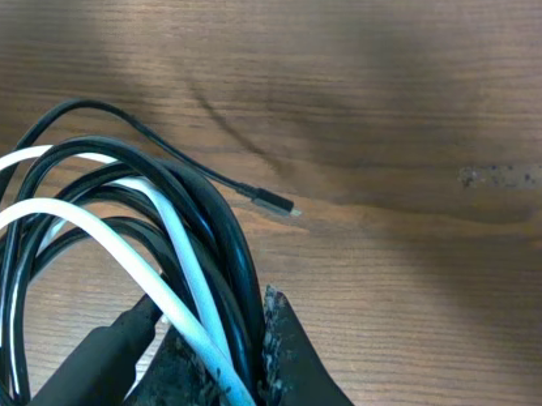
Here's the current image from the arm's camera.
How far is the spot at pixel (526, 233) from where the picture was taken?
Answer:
Approximately 11.5in.
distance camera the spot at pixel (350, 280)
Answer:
Its depth is about 11.0in.
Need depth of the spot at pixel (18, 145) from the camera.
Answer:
I'd estimate 10.9in.
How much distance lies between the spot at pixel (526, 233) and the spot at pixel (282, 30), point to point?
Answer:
About 8.4in apart.
